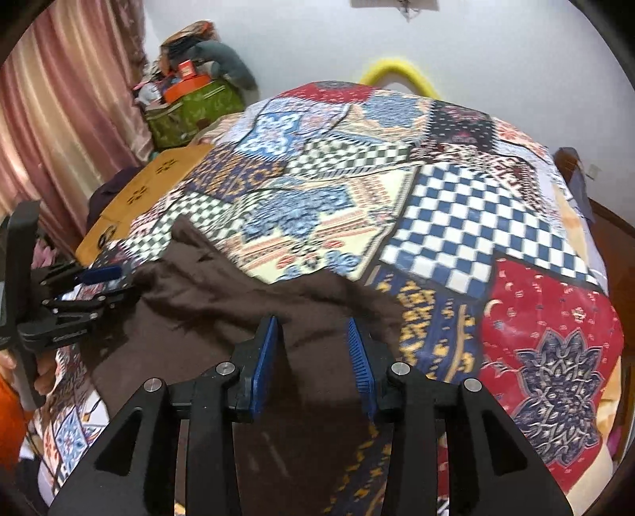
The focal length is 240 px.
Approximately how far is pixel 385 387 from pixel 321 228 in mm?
167

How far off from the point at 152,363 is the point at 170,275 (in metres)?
0.08

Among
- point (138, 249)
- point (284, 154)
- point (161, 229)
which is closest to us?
point (138, 249)

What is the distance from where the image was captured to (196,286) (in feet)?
0.56

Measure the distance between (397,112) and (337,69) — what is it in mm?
928

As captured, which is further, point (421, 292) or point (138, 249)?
point (138, 249)

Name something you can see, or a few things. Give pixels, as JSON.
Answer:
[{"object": "orange sleeve", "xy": [10, 421]}]

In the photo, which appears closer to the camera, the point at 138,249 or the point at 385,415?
the point at 385,415

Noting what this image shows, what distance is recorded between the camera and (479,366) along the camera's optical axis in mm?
109

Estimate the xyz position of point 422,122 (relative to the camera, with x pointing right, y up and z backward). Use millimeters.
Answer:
(229, 286, -398)

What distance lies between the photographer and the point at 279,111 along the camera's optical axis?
0.50 metres

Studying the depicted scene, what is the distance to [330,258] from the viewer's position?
0.607ft

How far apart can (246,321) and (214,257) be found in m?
0.07

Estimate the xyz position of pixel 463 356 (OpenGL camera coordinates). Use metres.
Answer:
(0.090, -0.054, -0.115)

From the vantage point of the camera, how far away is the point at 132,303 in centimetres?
18.9

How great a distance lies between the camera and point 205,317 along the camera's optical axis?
0.508 ft

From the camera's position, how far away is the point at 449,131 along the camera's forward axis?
366mm

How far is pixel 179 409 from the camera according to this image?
60mm
